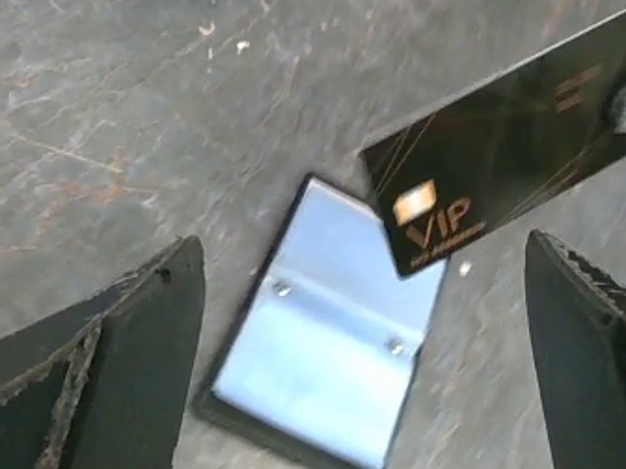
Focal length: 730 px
How much length does the card at column 479, row 160 have?
[A] 6.0 inches
[B] 3.1 inches
[C] 1.6 inches
[D] 0.8 inches
Answer:
[B] 3.1 inches
